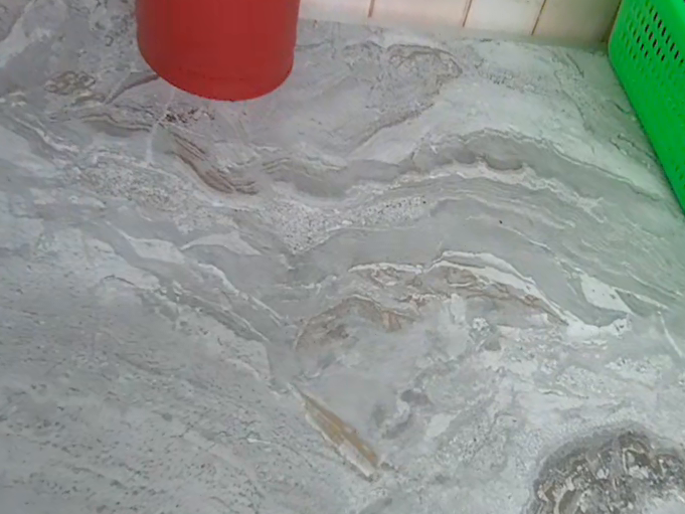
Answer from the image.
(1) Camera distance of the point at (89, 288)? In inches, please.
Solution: approximately 13.4 inches
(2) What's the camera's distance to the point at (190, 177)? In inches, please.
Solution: approximately 15.2 inches
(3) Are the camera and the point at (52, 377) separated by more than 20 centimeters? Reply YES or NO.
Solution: YES
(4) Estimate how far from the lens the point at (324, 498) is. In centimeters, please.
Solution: approximately 30.1 centimeters
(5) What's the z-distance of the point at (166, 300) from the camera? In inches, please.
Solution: approximately 13.5 inches
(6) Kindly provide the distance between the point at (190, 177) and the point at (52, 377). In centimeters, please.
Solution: approximately 12.2 centimeters
